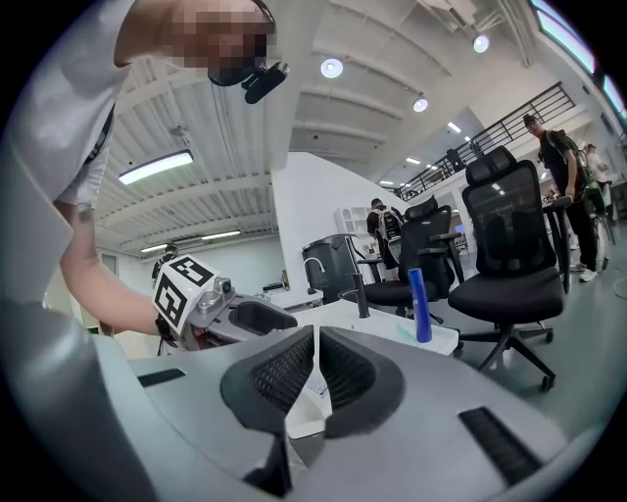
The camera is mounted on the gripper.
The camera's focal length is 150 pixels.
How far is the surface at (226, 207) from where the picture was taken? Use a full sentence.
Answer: The surface at (226, 207) is at a depth of 3.057 metres.
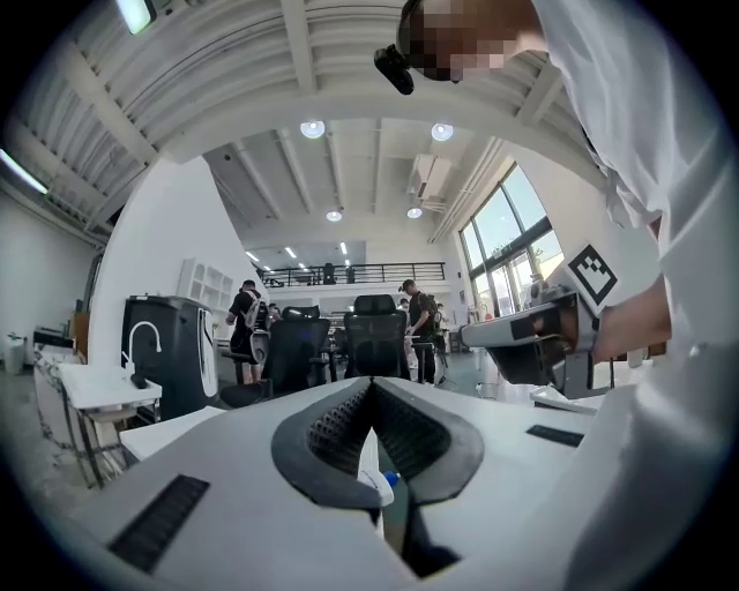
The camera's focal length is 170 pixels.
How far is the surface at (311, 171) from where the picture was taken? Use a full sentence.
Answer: The surface at (311, 171) is at a depth of 5.162 metres.
